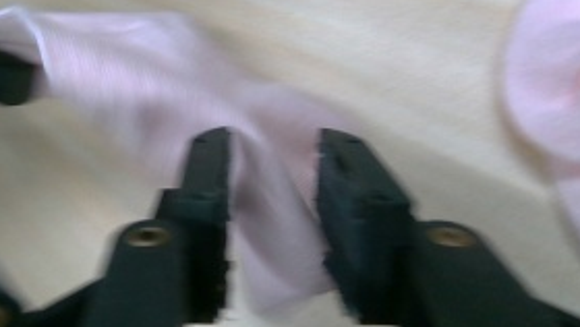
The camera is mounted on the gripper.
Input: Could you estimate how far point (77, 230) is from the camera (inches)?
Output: 7in
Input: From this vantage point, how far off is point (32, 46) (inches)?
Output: 6in
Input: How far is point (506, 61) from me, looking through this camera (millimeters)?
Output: 137mm
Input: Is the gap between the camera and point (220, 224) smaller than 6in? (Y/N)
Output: Y
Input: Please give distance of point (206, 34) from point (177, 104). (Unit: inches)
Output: 4in
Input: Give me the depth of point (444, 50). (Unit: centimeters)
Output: 15cm
